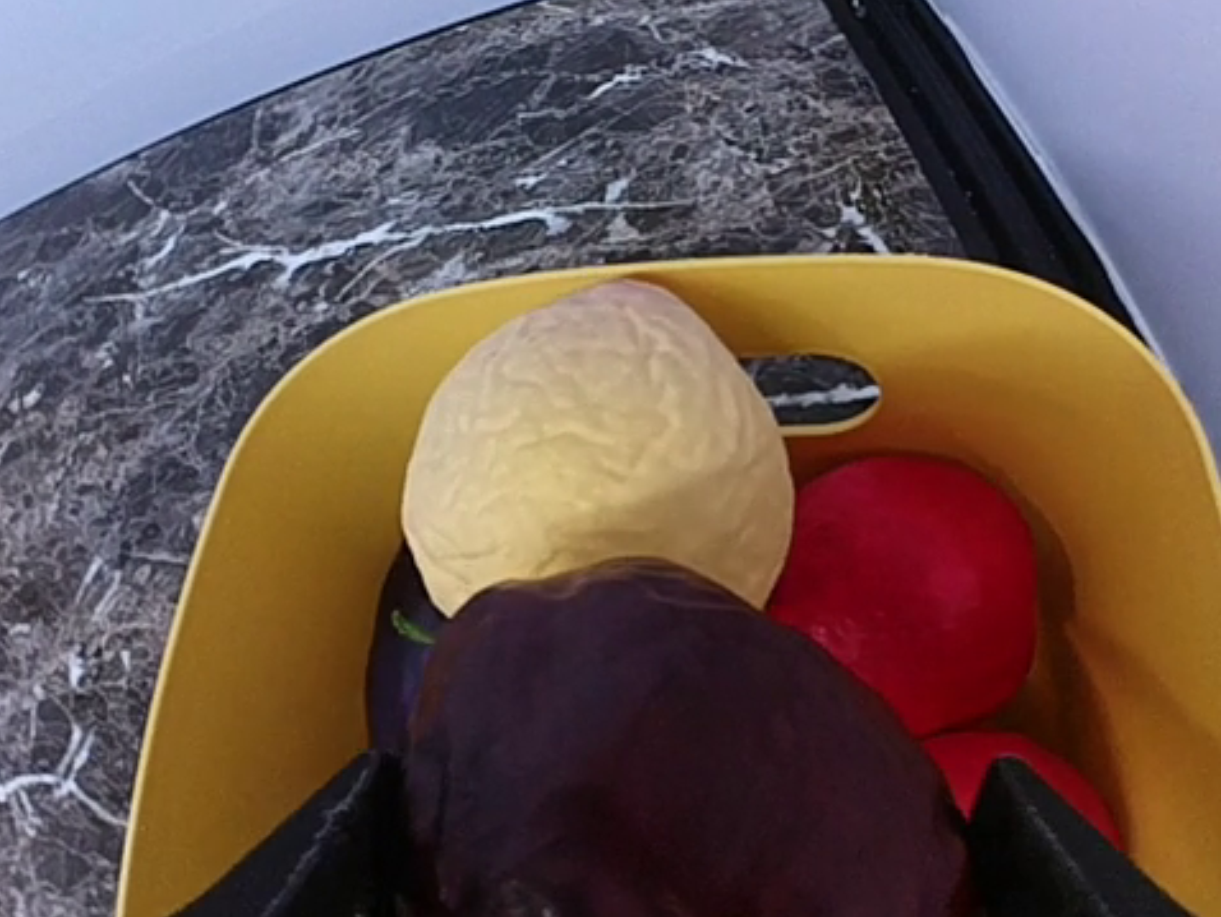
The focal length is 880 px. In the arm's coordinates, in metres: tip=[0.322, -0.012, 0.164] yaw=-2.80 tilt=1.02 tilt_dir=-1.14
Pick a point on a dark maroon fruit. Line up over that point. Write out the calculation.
Dark maroon fruit: pixel (685, 772)
Going straight down, the gripper lands at: (690, 806)
Error right in the picture ≈ 0.004 m
Error up in the picture ≈ 0.002 m
Picture right, in the arm's axes = (cos(yaw), sin(yaw)) = (cos(-2.80), sin(-2.80)) = (-0.942, -0.335)
Picture up, in the arm's axes = (-sin(yaw), cos(yaw)) = (0.335, -0.942)
Move = error right × picture right + error up × picture up = 0.004 × (-0.942, -0.335) + 0.002 × (0.335, -0.942) = (-0.003, -0.003) m
New position = tip + move = (0.322, -0.012) + (-0.003, -0.003) = (0.319, -0.015) m
Length of the move = √((-0.003)² + (-0.003)²) = 0.004 m
Already lined up (within 0.02 m)? 0.004 < 0.02, so yes
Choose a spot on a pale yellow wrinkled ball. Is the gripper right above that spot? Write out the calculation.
Pale yellow wrinkled ball: pixel (596, 440)
Going straight down, the gripper lands at: (690, 806)
Error right in the picture ≈ -0.018 m
Error up in the picture ≈ 0.060 m
Picture right, in the arm's axes = (cos(yaw), sin(yaw)) = (cos(-2.80), sin(-2.80)) = (-0.942, -0.335)
Picture up, in the arm's axes = (-sin(yaw), cos(yaw)) = (0.335, -0.942)
Move = error right × picture right + error up × picture up = -0.018 × (-0.942, -0.335) + 0.060 × (0.335, -0.942) = (0.037, -0.050) m
New position = tip + move = (0.322, -0.012) + (0.037, -0.050) = (0.359, -0.062) m
Length of the move = √(0.037² + (-0.050)²) = 0.062 m
Lined up (within 0.02 m)? 0.062 ≥ 0.02, so no
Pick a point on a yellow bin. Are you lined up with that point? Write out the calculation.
Yellow bin: pixel (254, 593)
Going straight down, the gripper lands at: (690, 806)
Error right in the picture ≈ -0.109 m
Error up in the picture ≈ 0.046 m
Picture right, in the arm's axes = (cos(yaw), sin(yaw)) = (cos(-2.80), sin(-2.80)) = (-0.942, -0.335)
Picture up, in the arm's axes = (-sin(yaw), cos(yaw)) = (0.335, -0.942)
Move = error right × picture right + error up × picture up = -0.109 × (-0.942, -0.335) + 0.046 × (0.335, -0.942) = (0.118, -0.007) m
New position = tip + move = (0.322, -0.012) + (0.118, -0.007) = (0.440, -0.019) m
Length of the move = √(0.118² + (-0.007)²) = 0.118 m
Lined up (within 0.02 m)? 0.118 ≥ 0.02, so no
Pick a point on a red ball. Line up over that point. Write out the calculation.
Red ball: pixel (908, 578)
Going straight down, the gripper lands at: (690, 806)
Error right in the picture ≈ 0.036 m
Error up in the picture ≈ 0.053 m
Picture right, in the arm's axes = (cos(yaw), sin(yaw)) = (cos(-2.80), sin(-2.80)) = (-0.942, -0.335)
Picture up, in the arm's axes = (-sin(yaw), cos(yaw)) = (0.335, -0.942)
Move = error right × picture right + error up × picture up = 0.036 × (-0.942, -0.335) + 0.053 × (0.335, -0.942) = (-0.016, -0.062) m
New position = tip + move = (0.322, -0.012) + (-0.016, -0.062) = (0.306, -0.074) m
Length of the move = √((-0.016)² + (-0.062)²) = 0.064 m
Already lined up (within 0.02 m)? 0.064 ≥ 0.02, so no
